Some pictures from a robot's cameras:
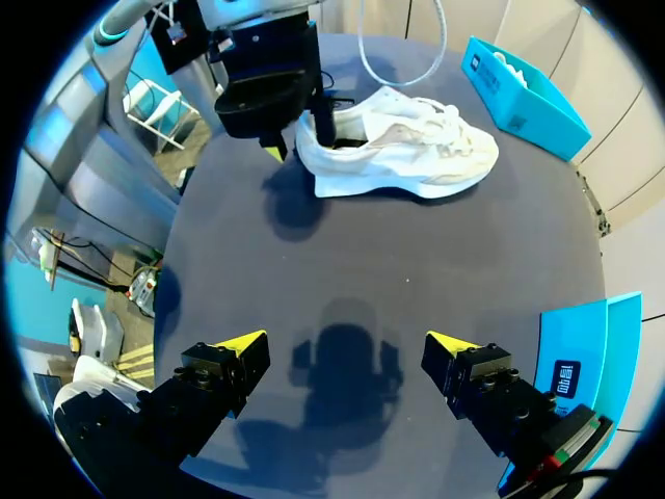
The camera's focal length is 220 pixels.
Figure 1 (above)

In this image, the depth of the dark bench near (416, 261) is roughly two hundred seventy-six millimetres.
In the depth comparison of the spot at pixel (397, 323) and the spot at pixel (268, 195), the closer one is the spot at pixel (397, 323).
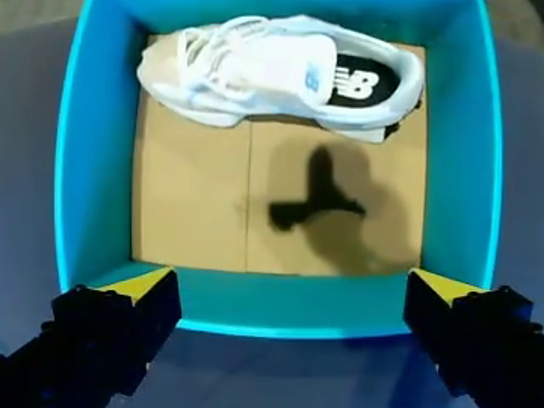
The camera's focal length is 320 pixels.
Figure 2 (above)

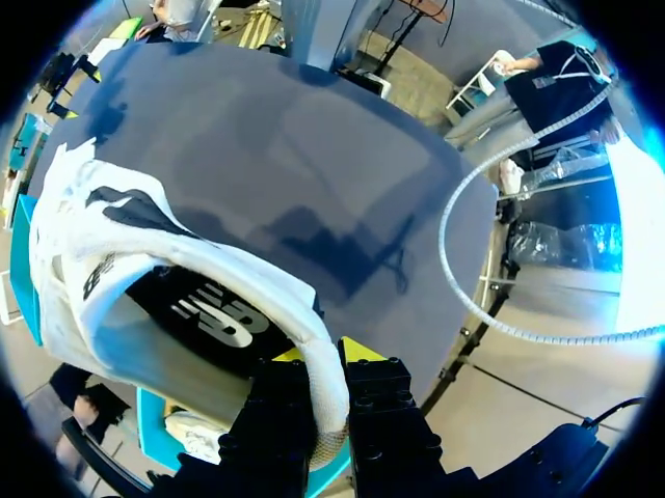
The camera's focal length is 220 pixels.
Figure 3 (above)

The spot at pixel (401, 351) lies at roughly four hundred twenty-eight millimetres from the camera.
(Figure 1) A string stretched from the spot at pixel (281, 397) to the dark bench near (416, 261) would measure two hundred fifty-two millimetres.
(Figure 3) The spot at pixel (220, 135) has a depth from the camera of three hundred forty-seven millimetres.
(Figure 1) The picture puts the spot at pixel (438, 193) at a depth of two hundred seventy-six millimetres.
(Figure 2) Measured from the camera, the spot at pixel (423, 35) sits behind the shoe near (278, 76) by forty millimetres.
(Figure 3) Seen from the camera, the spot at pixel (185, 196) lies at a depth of three hundred thirty-four millimetres.
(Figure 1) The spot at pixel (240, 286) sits two hundred seventy-one millimetres from the camera.
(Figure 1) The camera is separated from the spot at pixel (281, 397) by two hundred thirty millimetres.
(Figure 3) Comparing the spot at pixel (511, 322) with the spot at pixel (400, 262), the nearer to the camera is the spot at pixel (400, 262).
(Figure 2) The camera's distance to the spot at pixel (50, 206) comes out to three hundred seventy-seven millimetres.
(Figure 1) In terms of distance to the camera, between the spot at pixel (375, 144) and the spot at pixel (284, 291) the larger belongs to the spot at pixel (284, 291).
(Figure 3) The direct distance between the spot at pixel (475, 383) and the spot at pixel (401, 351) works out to one thousand two hundred seventy-eight millimetres.
